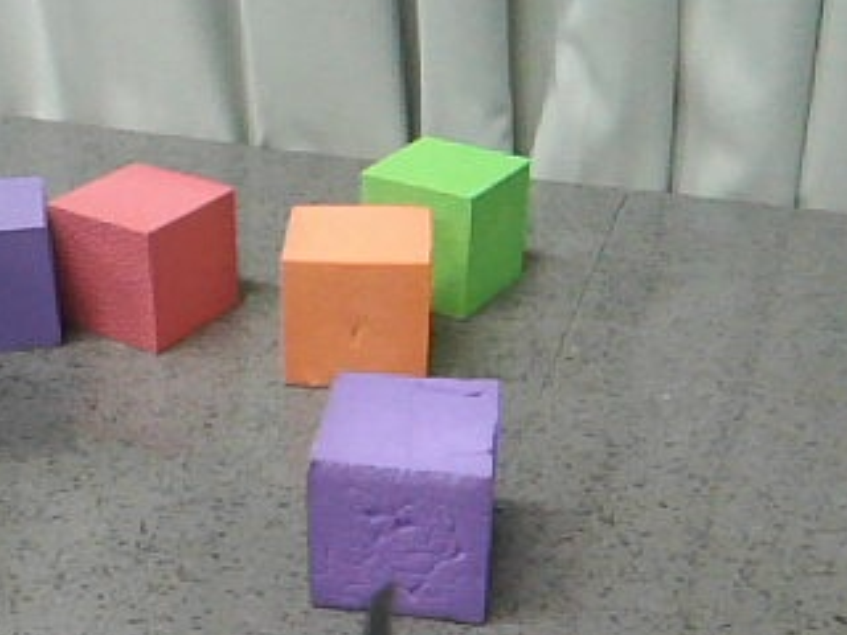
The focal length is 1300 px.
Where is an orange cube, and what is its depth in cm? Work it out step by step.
Position in the image: (356, 263)
Edges: (284, 296), (430, 296)
Size in the image = 430 - 284 = 146 px
Real size: about 6.0 cm
Distance = focal length * real size / size in the image = 1300 * 6.0 / 146 = 53.4 cm
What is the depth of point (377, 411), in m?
0.431
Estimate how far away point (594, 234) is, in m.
0.699
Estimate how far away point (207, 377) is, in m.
0.573
